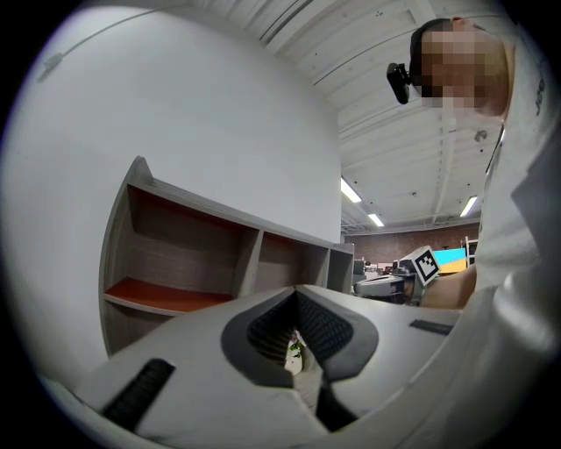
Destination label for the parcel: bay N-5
Range to the point at [174, 254]? Answer: 28.8 centimetres.
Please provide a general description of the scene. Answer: A gripper is seen in the foreground, with a shelving unit standing against a plain white wall to the left. A person wearing a light-coloured top and headgear is close by on the right. Behind them is an indoor workspace with ceiling lights, various equipment and a bright screen.
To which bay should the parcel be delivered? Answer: Bay N-5.
Given 400 centimetres, is the spot at pixel [371, 184] nearer the camera than that? Answer: Yes.
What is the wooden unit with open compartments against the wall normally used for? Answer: It is normally used for storing or displaying items such as books and household objects.
What's the depth of the spot at pixel [301, 299] in this frame? Answer: 9.2 centimetres.
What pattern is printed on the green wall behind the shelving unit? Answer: The wall is white and plain.
